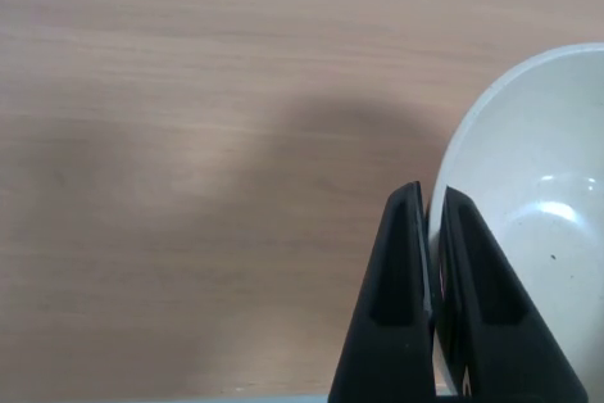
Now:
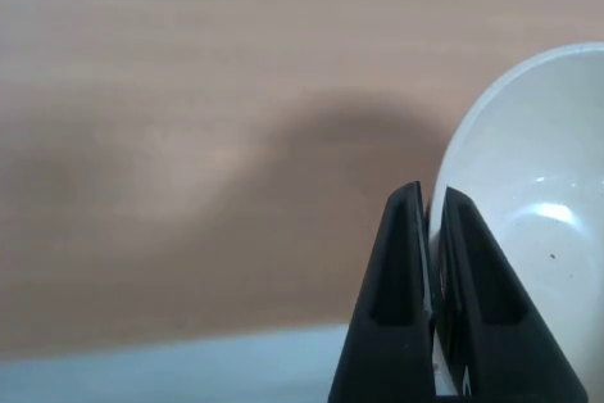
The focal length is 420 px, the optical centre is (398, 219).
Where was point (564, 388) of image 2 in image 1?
on the gripper
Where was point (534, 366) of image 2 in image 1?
on the gripper
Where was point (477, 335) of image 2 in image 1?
on the gripper
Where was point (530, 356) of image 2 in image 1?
on the gripper
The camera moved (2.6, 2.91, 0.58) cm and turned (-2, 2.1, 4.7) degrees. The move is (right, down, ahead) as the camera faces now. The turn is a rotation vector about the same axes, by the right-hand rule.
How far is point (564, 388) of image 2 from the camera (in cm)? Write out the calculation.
Same point in image 1: it moves with the camera, so can't triangulate
Estimated depth ≈ 6.5 cm
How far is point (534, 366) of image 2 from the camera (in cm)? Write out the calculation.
Same point in image 1: it moves with the camera, so can't triangulate
Estimated depth ≈ 6.9 cm
